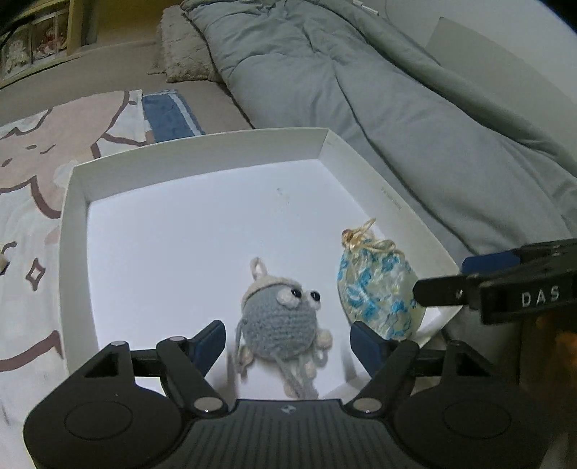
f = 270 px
### What depth does the camera see the point at x=127, y=331 at?
about 17 cm

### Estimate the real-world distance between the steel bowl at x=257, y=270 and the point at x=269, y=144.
no steel bowl in this image

### Taking depth into account, what's the distance between the point at x=433, y=164 and the point at x=118, y=110?
about 48 cm

### How far from the camera would you say the white shallow box at x=201, y=146 is?
about 26 cm

### Where in the image do you see the grey duvet, and how far from the camera (in centimetres)?
x=396, y=108, 30 cm

